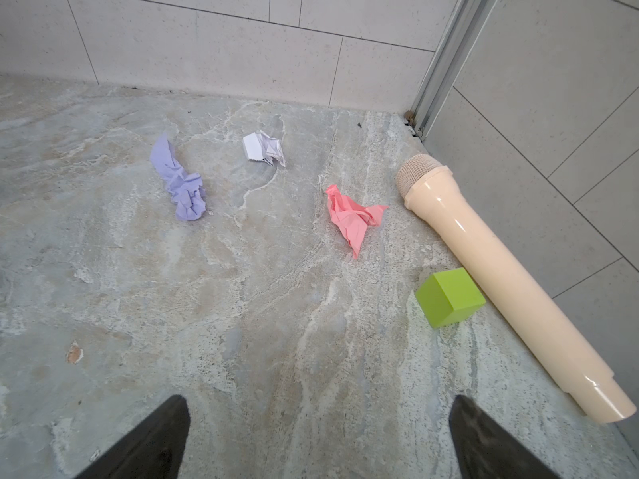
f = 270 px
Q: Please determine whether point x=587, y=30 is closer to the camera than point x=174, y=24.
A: yes
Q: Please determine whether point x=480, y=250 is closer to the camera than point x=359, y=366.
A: no
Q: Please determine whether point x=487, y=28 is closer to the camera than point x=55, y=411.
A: no
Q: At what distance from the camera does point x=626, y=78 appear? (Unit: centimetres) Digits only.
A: 24.6
